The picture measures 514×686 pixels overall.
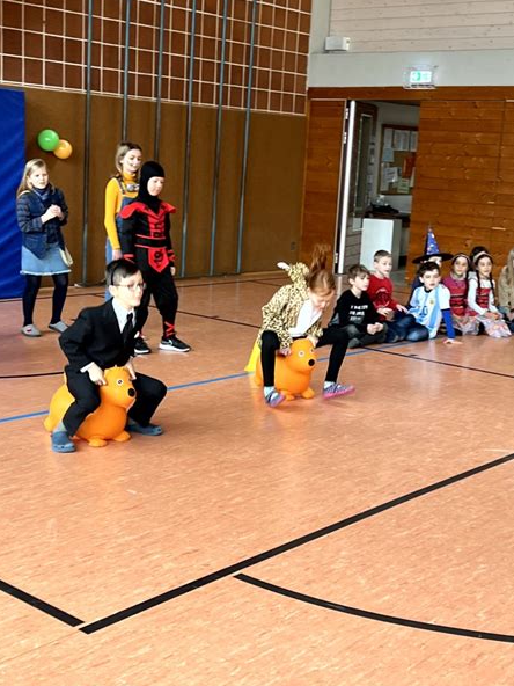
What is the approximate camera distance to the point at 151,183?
19.3ft

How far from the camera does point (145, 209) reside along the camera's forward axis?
5.92 m

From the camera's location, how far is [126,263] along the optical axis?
417 centimetres

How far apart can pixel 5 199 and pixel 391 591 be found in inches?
252

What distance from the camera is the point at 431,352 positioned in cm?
676

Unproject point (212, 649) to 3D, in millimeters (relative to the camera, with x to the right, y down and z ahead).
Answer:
(-117, 805, 2423)

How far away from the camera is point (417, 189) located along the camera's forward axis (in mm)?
10638

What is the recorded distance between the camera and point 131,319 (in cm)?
416

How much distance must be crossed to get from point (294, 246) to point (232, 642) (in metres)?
9.48

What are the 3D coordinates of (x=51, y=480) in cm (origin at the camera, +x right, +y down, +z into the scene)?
(-82, 54, 365)

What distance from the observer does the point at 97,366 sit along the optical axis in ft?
13.2

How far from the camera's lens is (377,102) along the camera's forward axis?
39.7 ft

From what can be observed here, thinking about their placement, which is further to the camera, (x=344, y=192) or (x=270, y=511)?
(x=344, y=192)

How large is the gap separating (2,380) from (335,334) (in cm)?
192

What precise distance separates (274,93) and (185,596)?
903cm

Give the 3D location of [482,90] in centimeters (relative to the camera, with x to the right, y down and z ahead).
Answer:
(242, -271, 992)

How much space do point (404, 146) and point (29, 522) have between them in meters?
10.9

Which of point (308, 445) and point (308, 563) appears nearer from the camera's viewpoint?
point (308, 563)

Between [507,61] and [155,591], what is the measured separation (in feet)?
27.6

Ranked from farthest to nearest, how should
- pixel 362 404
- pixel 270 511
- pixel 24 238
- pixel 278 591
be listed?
pixel 24 238 > pixel 362 404 > pixel 270 511 > pixel 278 591

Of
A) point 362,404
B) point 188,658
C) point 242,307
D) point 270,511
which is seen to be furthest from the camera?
point 242,307

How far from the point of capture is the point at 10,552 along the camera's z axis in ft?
9.74

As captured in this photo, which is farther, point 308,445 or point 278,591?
point 308,445
